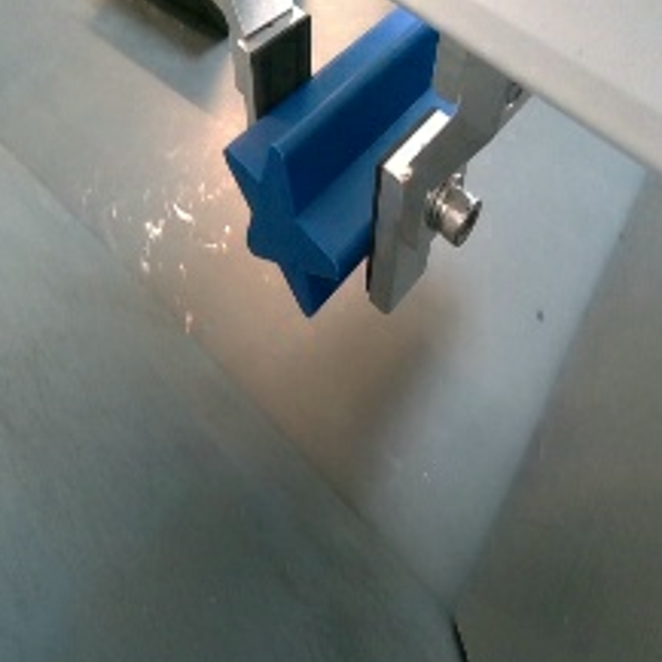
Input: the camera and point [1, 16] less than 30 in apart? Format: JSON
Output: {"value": true}
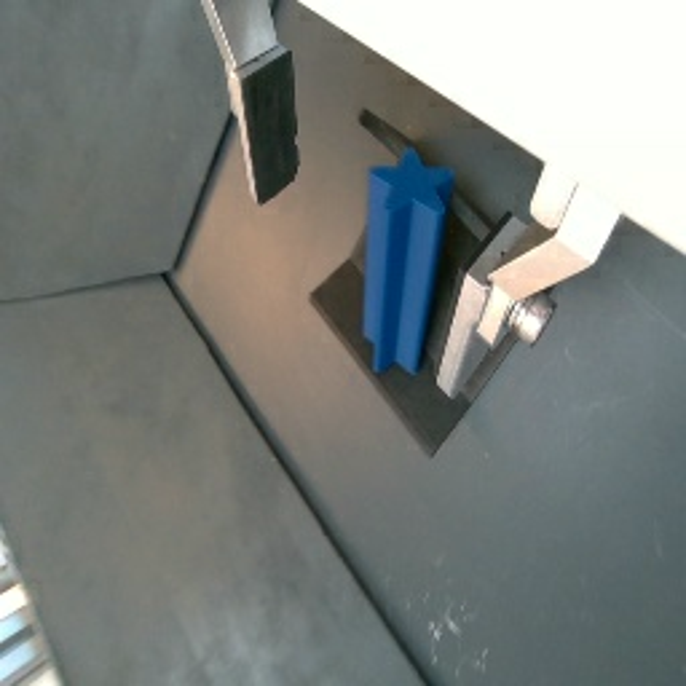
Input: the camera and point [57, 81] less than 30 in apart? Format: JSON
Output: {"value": true}
